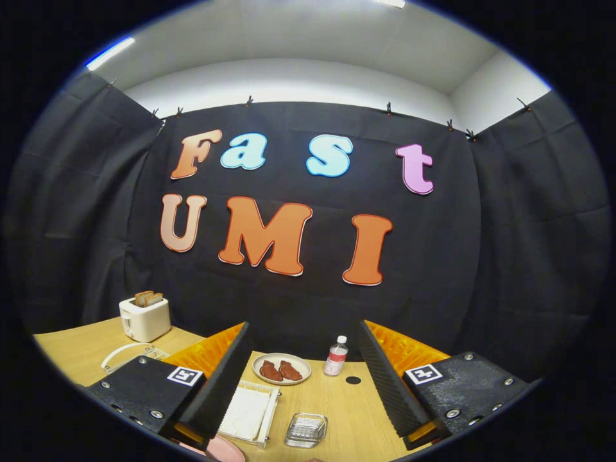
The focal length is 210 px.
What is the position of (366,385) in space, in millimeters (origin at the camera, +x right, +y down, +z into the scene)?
(193, 563, 475)

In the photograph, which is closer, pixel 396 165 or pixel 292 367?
pixel 292 367

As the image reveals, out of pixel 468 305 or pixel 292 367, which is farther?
pixel 468 305

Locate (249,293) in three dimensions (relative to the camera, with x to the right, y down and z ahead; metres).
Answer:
(-0.230, 0.279, 0.767)

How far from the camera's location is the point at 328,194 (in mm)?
784

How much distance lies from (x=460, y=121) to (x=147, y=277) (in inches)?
80.15

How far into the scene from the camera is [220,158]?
868 millimetres

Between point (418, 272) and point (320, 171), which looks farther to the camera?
point (320, 171)

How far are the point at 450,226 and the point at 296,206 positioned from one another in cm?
63.2

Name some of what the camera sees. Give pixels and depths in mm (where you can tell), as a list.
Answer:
- round pale plate [283,358]: 623 mm
- pink plate [225,450]
- white cap [342,340]: 550 mm
- clear wire-like tray [129,355]
- black cloth wall [466,256]: 693 mm
- small clear basket [306,429]

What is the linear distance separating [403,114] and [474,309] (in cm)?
108.0

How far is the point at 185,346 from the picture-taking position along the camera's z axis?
56.9cm

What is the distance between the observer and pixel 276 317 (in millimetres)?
743

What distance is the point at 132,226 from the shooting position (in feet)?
2.868

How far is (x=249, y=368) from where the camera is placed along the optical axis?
0.530 m

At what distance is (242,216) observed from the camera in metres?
0.806

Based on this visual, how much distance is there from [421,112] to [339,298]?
115.6cm

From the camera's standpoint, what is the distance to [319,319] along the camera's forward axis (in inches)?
28.58
